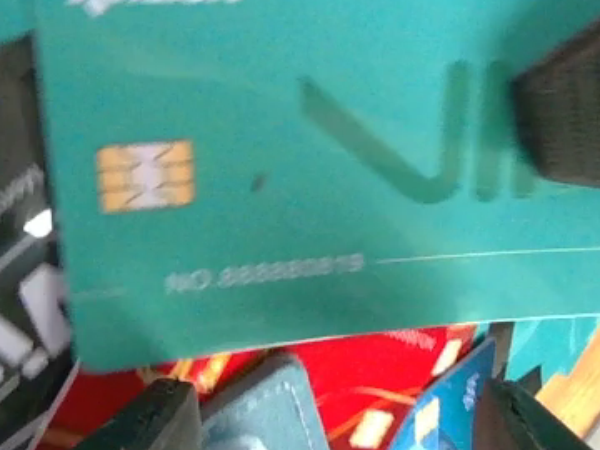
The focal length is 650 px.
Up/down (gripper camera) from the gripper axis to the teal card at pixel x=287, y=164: up
